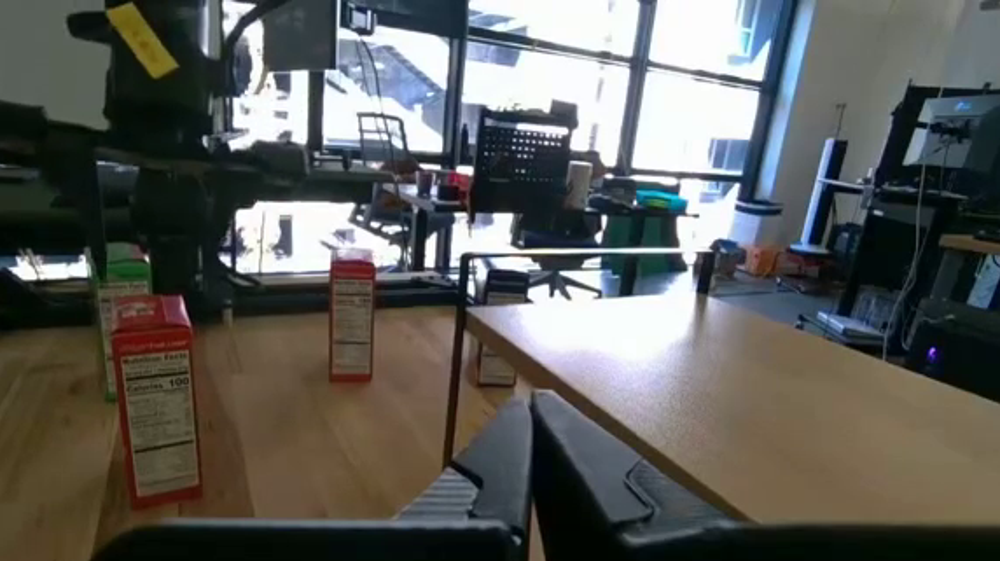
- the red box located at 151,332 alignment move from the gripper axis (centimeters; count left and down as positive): [21, 7]
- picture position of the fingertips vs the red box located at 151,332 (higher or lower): lower
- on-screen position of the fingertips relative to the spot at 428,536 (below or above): above
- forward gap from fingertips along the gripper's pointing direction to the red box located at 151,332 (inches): 8
